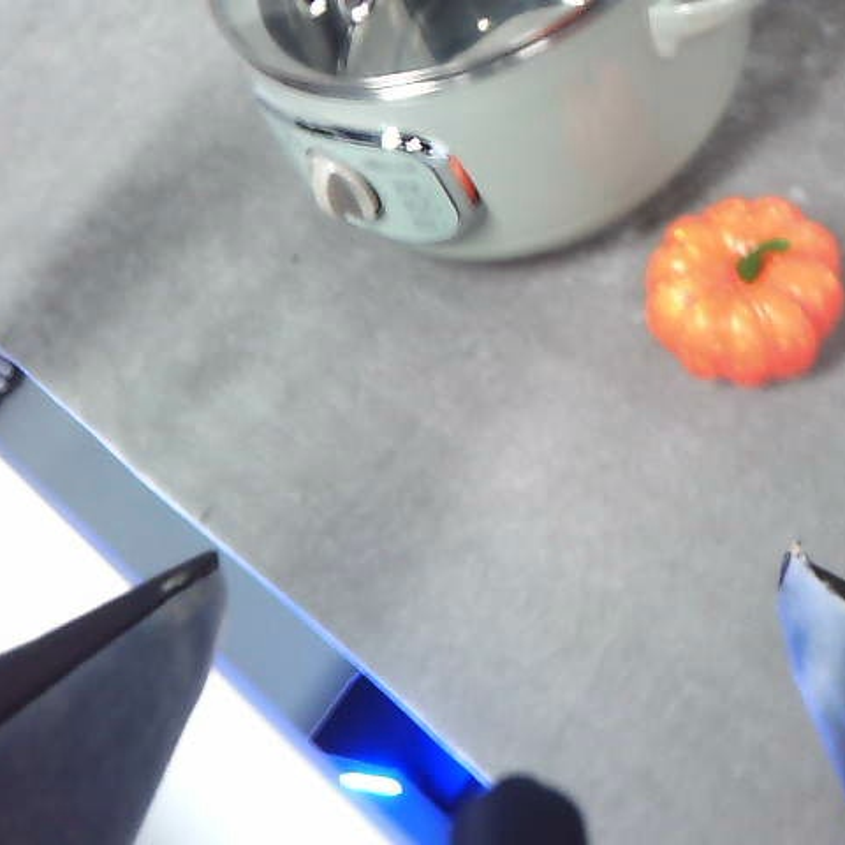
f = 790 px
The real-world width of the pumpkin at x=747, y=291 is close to 8.0 centimetres.
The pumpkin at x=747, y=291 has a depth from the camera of 32.8 centimetres.
